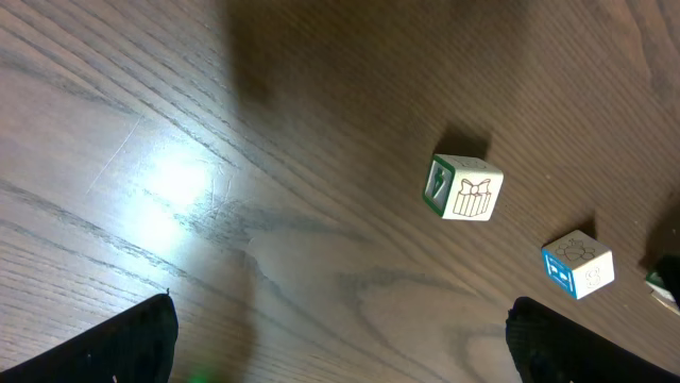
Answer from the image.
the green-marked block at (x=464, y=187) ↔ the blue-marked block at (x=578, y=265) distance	11.6 centimeters
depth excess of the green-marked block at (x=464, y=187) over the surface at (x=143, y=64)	2.6 centimeters
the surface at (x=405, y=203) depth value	21.6 centimeters
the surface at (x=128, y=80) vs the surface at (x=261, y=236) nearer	the surface at (x=128, y=80)
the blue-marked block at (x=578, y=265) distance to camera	23.0 centimeters
